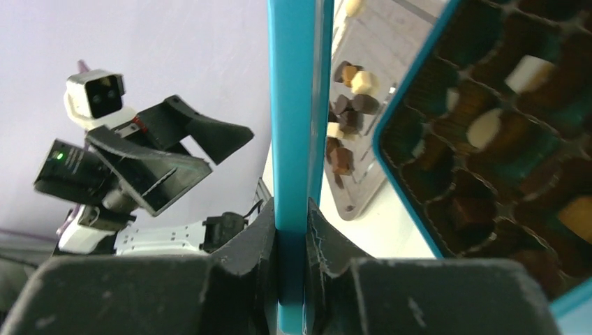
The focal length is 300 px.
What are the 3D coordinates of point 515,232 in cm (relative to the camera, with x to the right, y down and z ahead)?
(12.0, 3.4, 16.3)

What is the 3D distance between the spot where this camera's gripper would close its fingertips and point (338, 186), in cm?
28.6

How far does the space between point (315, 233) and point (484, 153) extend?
0.169 metres

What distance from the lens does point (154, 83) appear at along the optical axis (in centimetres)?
77.0

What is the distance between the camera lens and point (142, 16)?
2.366ft

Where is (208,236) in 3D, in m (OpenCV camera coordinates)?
(-0.161, 0.128, 0.565)

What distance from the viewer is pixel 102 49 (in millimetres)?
717

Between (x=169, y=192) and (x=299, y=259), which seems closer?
(x=299, y=259)

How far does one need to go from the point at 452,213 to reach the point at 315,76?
0.172 m

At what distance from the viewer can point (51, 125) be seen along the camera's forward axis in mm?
733

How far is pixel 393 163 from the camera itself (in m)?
0.254

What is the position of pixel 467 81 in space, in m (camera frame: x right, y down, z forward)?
(0.120, -0.061, 0.208)

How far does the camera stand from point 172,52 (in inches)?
29.97

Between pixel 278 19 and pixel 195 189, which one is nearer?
pixel 278 19

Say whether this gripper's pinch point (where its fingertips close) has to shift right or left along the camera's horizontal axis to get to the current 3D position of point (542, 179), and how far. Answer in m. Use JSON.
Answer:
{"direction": "right", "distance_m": 0.126}

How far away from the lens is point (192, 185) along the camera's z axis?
28.2 cm

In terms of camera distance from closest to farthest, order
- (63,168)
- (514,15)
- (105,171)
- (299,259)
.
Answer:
(299,259), (514,15), (63,168), (105,171)

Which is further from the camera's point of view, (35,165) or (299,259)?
(35,165)

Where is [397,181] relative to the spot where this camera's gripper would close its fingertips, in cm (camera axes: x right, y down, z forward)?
(8.3, -0.6, 8.9)

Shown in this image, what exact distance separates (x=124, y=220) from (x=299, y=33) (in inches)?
16.56

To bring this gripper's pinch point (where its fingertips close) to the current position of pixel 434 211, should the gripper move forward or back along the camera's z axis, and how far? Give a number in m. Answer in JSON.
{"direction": "forward", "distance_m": 0.059}

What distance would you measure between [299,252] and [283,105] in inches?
2.04

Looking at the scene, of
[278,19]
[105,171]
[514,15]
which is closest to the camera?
[278,19]

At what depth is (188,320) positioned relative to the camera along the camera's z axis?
31mm

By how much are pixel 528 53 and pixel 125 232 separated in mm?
676

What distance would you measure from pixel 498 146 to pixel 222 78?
733mm

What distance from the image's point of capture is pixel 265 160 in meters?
0.918
